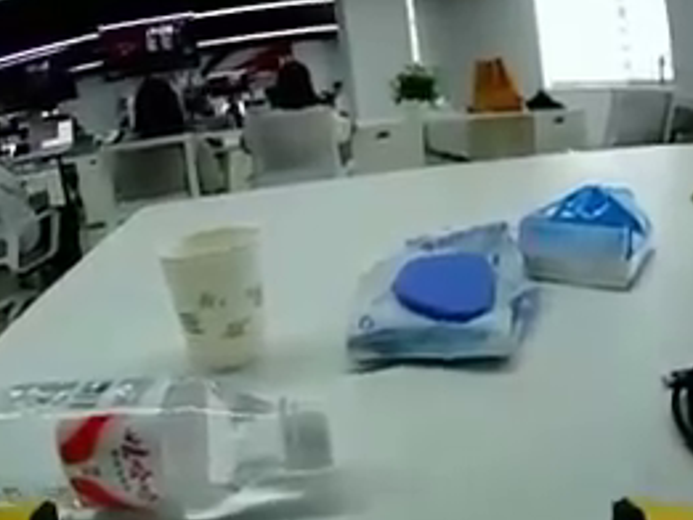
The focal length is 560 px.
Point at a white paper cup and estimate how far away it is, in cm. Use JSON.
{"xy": [213, 277], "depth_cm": 34.3}
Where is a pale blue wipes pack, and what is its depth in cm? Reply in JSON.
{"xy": [455, 295], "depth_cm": 40.7}
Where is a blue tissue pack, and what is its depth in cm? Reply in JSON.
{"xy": [590, 237], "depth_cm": 44.3}
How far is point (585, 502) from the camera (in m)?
0.204
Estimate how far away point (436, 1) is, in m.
5.543
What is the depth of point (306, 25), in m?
5.308
